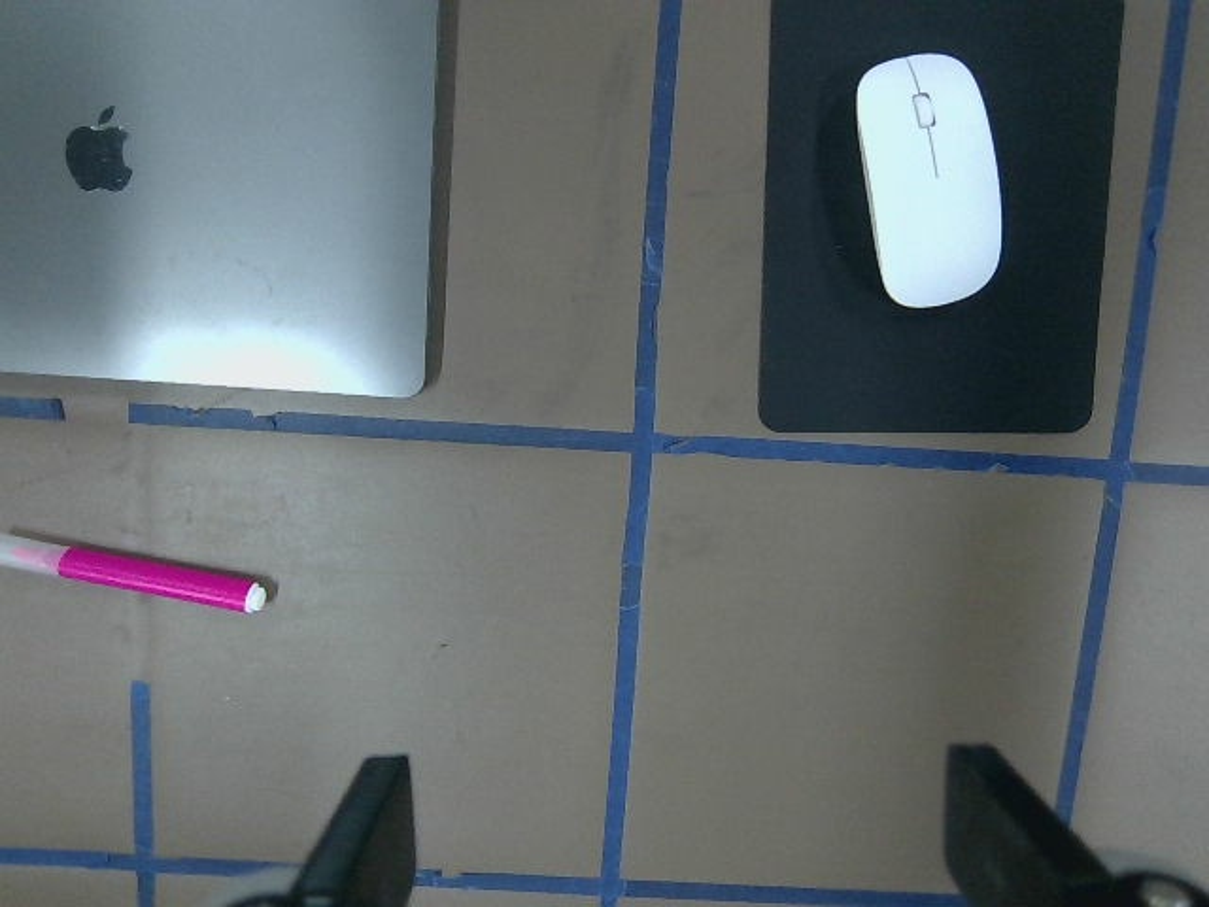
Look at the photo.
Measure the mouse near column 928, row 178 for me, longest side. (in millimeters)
I make the mouse near column 928, row 178 about 113 millimeters.
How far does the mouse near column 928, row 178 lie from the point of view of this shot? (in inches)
Approximately 15.4 inches.
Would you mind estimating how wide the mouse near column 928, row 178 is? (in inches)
Around 2.3 inches across.
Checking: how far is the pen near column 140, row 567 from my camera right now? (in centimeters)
Around 42.9 centimeters.
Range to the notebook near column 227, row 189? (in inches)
15.9 inches or so.
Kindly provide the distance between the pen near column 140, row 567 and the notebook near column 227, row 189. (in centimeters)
Straight line: 18.7 centimeters.
